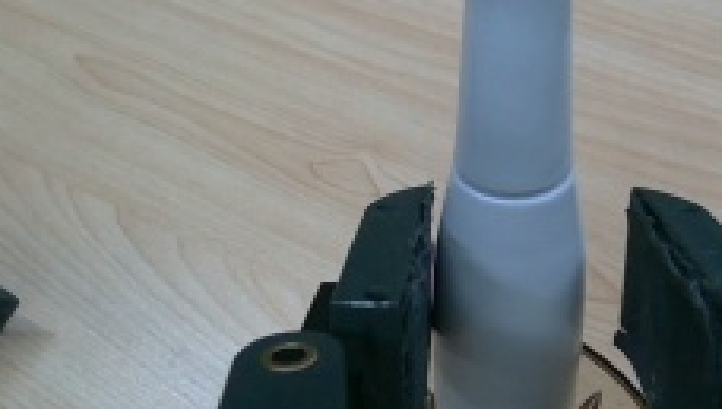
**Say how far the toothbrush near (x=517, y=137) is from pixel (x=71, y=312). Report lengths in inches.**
8.5

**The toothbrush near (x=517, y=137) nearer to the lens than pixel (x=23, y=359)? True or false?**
true

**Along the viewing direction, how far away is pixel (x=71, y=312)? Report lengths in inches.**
10.1

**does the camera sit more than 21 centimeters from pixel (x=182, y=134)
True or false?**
true

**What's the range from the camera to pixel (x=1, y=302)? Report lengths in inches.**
9.4

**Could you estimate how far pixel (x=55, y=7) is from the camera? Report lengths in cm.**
34.4

